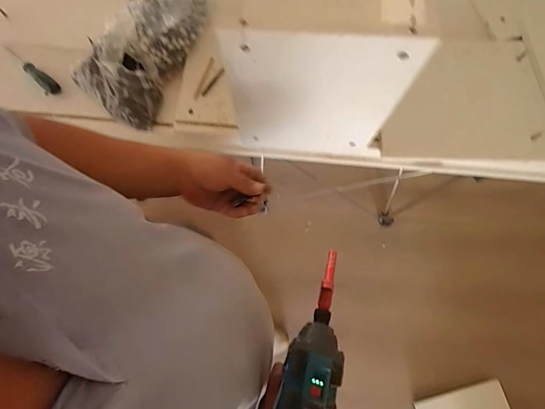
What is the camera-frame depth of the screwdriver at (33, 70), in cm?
84.1
